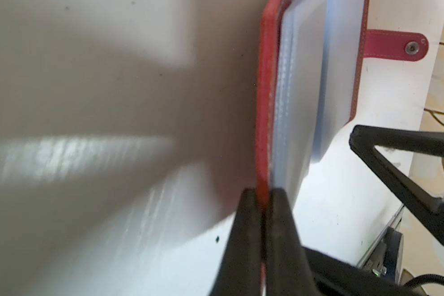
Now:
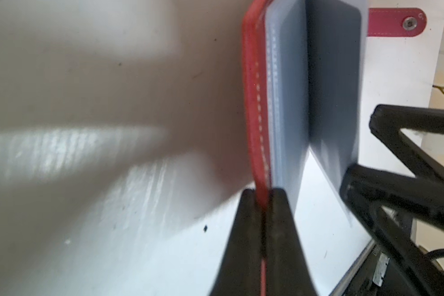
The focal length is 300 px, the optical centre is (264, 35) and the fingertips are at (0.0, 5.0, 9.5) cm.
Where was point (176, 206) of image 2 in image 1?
[180, 218]
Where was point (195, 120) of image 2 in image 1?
[207, 132]
